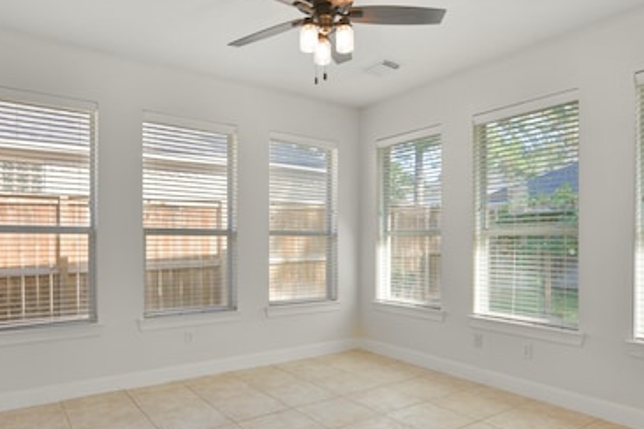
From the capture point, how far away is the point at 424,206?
16.1 feet

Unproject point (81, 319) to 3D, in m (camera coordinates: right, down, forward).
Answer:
(-1.99, 0.87, 3.82)

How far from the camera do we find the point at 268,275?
16.0ft

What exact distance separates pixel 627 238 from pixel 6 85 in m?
4.65

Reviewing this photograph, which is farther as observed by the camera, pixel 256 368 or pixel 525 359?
pixel 256 368

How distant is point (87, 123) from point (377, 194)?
303 cm

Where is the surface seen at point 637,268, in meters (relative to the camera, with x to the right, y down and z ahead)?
(2.16, 0.37, 3.28)

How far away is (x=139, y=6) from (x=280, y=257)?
8.91ft

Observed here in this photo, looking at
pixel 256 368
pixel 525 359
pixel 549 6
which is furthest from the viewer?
pixel 256 368

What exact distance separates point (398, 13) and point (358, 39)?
120 cm

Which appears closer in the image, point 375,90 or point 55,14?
point 55,14

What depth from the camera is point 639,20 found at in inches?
131

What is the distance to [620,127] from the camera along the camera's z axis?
3.40 metres

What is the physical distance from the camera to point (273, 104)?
499 cm

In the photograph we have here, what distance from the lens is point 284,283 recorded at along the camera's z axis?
16.6 ft

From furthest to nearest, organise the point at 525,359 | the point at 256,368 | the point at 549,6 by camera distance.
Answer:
the point at 256,368 > the point at 525,359 > the point at 549,6

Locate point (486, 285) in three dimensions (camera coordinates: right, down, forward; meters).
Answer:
(1.48, 0.65, 4.27)

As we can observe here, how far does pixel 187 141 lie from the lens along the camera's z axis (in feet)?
14.6

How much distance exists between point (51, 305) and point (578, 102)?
172 inches

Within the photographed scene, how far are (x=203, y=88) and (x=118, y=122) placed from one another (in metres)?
0.88

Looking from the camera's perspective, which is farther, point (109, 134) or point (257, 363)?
point (257, 363)

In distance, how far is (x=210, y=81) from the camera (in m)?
4.58

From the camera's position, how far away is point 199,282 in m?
4.48
